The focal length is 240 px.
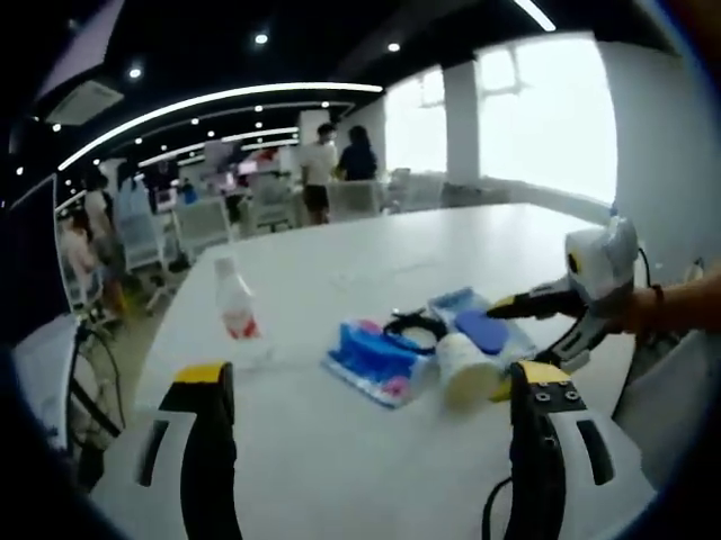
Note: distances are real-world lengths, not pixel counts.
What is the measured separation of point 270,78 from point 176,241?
3053 mm

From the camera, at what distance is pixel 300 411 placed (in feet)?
0.807

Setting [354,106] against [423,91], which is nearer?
[423,91]

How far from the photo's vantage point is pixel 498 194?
228.5cm

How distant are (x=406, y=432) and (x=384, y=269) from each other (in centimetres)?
43.8

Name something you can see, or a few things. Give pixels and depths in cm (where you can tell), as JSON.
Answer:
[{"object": "blue packet", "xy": [372, 360], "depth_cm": 30.0}, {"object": "paper cup", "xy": [464, 369], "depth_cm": 22.7}, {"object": "clear pouch", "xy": [517, 340]}, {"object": "water bottle", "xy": [234, 298]}, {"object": "black ring-shaped band", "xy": [414, 329]}, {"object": "white table", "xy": [473, 242], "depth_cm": 79.5}]

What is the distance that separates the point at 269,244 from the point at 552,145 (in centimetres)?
254.7

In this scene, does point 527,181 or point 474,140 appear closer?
point 527,181

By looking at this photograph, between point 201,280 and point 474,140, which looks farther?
point 474,140

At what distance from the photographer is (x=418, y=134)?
11.274ft

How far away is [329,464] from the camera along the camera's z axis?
0.593 feet

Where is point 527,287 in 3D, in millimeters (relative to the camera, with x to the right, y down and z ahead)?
(383, 57, 487)

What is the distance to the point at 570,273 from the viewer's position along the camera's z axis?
0.174 m

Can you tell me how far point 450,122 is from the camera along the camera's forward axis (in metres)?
2.742

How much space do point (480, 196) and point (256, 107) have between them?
4.591 metres

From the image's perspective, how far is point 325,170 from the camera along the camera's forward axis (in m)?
2.647

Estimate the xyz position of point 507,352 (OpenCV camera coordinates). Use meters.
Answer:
(0.212, 0.137, 0.307)

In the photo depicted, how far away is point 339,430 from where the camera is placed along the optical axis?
0.223 metres
